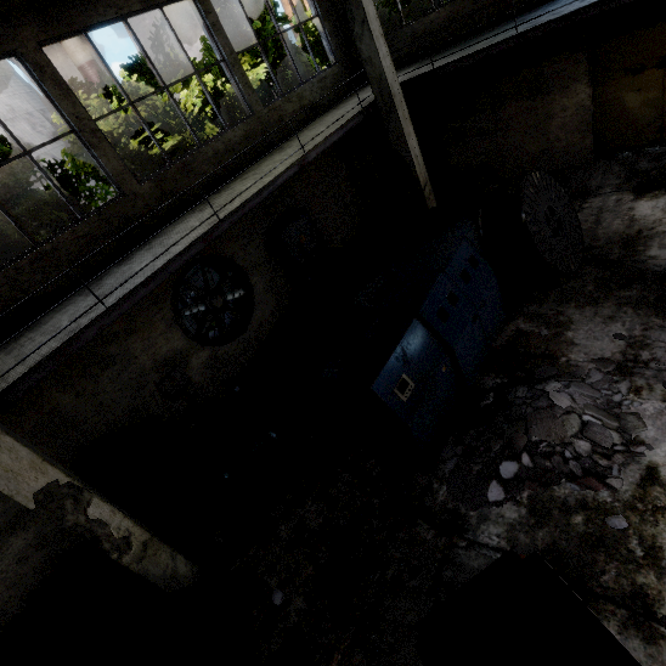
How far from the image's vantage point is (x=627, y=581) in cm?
418

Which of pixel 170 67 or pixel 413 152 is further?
pixel 170 67

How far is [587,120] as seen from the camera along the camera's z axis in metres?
10.1

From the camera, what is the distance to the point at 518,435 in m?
5.47

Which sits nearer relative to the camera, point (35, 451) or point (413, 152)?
point (35, 451)

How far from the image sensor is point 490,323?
7.26m

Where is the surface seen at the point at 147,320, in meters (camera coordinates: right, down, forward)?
(-3.94, -0.28, 8.19)

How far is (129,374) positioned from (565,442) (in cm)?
782

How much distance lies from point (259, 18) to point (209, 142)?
16.3m

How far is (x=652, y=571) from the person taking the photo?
415 cm

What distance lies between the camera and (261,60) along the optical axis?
63.7 ft

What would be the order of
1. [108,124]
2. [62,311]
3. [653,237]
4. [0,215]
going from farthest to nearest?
1. [0,215]
2. [108,124]
3. [653,237]
4. [62,311]

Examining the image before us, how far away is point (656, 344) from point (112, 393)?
31.5ft

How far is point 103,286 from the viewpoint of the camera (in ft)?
21.2

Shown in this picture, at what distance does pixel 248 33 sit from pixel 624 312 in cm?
2005

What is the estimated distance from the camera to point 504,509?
17.0 feet

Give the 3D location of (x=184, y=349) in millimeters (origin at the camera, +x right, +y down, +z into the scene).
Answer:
(-3409, 361, 8854)

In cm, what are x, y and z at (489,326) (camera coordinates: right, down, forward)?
(288, -14, 722)

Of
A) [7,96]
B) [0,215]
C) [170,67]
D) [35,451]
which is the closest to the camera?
[35,451]

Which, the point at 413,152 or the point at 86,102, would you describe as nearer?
the point at 413,152

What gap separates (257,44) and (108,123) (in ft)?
20.3

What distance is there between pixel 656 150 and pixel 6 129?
14.2 metres

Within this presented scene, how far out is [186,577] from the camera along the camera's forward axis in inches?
238
